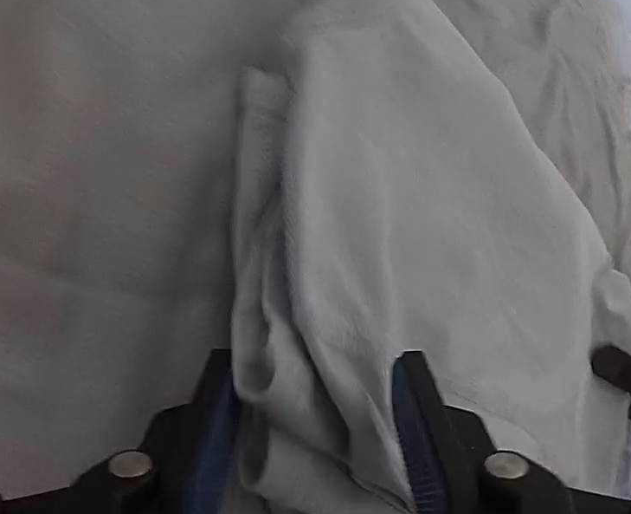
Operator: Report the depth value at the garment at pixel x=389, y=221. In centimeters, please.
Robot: Somewhere near 16.9 centimeters.
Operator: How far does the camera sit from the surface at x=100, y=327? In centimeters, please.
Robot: 12.1 centimeters, roughly.
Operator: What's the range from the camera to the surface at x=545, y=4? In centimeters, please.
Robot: The camera is 29.9 centimeters from the surface at x=545, y=4.
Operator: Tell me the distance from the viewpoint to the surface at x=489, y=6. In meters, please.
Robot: That's 0.256 meters.
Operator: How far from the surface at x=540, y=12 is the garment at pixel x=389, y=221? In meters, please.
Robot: 0.223 meters or so.
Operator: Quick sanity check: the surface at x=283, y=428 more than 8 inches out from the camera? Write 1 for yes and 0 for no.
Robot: 0
